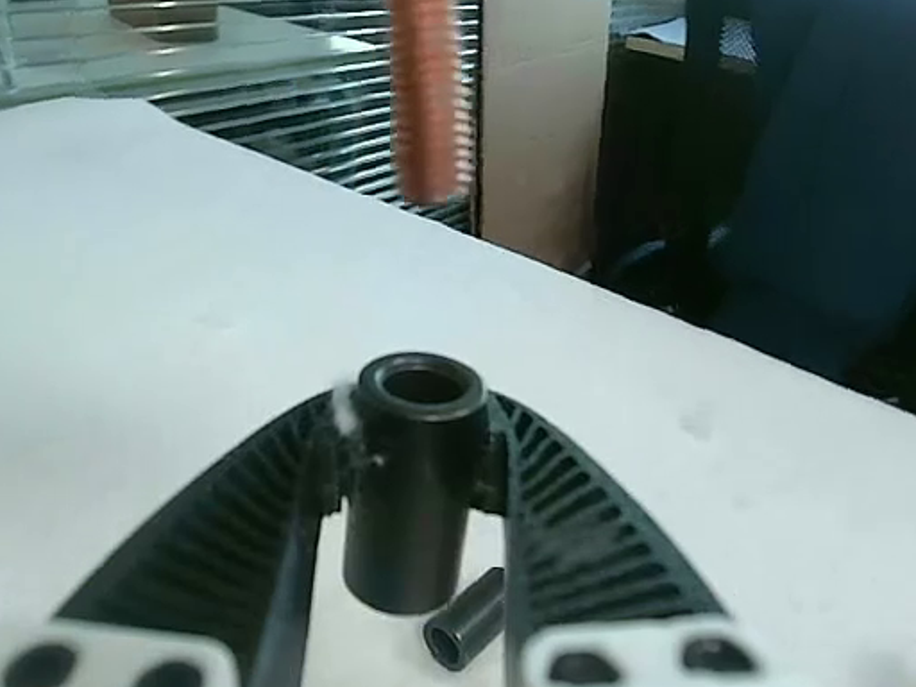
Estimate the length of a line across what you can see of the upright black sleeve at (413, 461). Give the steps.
Real size: about 4.0 cm
Endpoints: (413, 353), (413, 614)
Size in pixels = 614 - 353 = 261 px
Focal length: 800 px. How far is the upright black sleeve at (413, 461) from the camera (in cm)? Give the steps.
Distance = focal length * real size / size in pixels = 800 * 4.0 / 261 = 12.3 cm
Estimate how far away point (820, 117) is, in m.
0.464
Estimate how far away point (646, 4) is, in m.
1.652
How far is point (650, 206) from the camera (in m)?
1.639
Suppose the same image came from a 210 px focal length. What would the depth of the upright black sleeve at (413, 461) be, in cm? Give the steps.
Distance = focal length * real size / size in pixels = 210 * 4.0 / 261 = 3.2 cm
